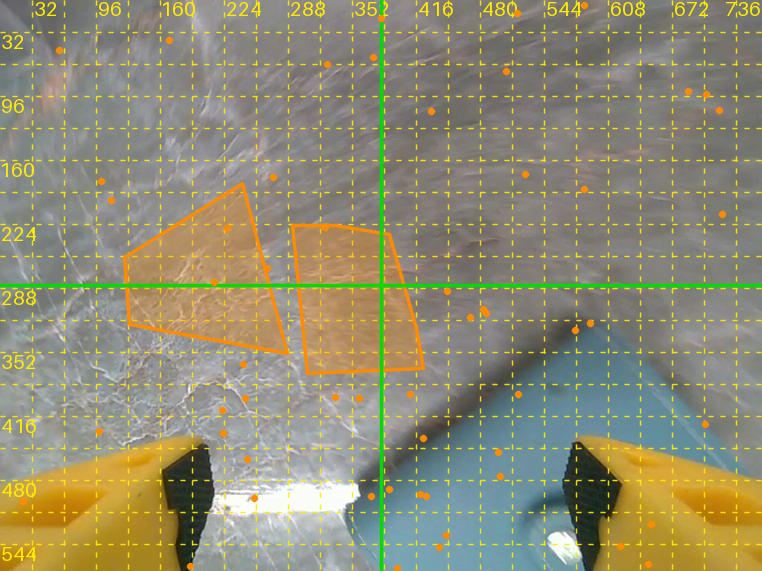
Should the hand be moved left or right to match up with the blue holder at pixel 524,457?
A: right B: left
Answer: A
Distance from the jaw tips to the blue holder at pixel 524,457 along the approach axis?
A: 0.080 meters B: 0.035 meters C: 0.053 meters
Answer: B
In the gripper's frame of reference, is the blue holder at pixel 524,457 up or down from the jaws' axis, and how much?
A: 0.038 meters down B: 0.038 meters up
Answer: A
